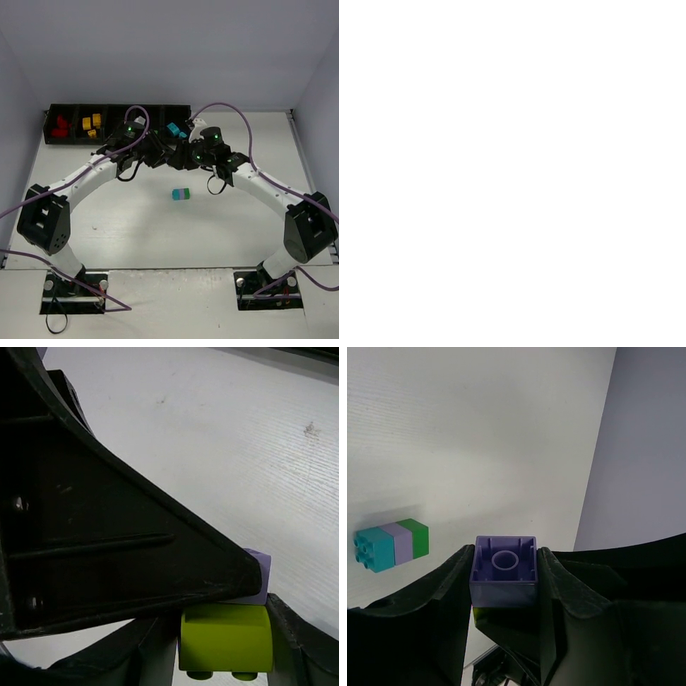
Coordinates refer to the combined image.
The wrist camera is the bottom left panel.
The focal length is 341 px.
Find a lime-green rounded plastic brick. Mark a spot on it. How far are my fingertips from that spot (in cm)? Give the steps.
Where the fingertips would meet: at (219, 600), depth ≈ 14.9 cm
Lime-green rounded plastic brick: at (225, 635), depth ≈ 11.2 cm
Ahead = object depth - fingertip depth = 11.2 - 14.9 = -3.7 cm
Right of the fingertips ≈ 0.2 cm
Down from the fingertips ≈ 0.7 cm
Straight-line distance = √(ahead² + right² + down²) = √((-3.7)² + 0.2² + 0.7²) = 3.8 cm
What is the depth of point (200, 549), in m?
0.115
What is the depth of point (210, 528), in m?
0.115
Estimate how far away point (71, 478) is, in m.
0.102
